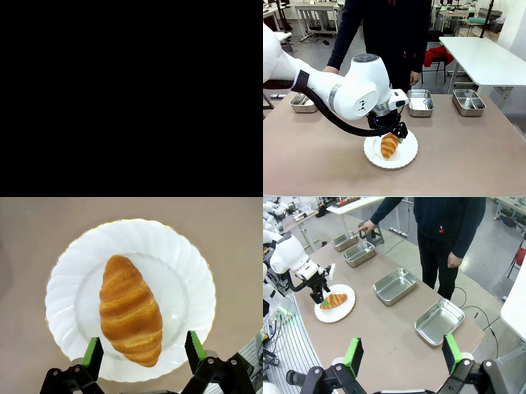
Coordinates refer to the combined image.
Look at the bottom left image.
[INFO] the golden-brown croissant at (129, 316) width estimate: 66 mm
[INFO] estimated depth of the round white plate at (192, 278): 175 mm
